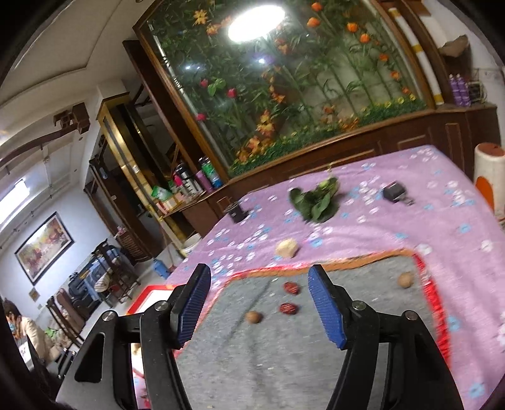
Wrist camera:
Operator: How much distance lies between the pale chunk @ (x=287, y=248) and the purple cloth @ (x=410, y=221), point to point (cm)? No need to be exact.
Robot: 25
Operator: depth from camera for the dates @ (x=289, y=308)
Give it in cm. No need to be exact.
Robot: 26
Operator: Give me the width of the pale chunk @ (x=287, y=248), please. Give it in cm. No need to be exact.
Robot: 4
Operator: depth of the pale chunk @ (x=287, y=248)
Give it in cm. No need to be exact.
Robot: 39
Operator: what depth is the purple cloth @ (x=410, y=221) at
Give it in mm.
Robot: 279
